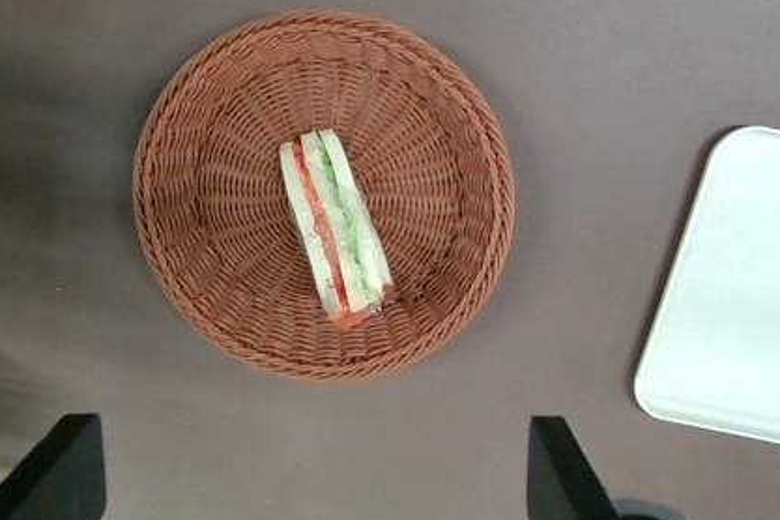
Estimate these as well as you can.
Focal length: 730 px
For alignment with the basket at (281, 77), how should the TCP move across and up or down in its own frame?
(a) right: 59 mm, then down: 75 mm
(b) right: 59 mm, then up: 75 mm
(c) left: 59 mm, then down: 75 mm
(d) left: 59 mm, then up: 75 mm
d
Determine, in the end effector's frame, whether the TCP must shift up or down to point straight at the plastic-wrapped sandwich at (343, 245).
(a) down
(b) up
a
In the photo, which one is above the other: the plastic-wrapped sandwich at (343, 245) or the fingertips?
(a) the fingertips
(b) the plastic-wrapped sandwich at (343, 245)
b
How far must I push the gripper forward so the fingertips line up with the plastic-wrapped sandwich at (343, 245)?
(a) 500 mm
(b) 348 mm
b
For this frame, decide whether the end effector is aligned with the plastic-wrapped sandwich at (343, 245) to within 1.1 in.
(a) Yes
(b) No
b
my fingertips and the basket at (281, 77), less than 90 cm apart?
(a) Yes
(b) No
a
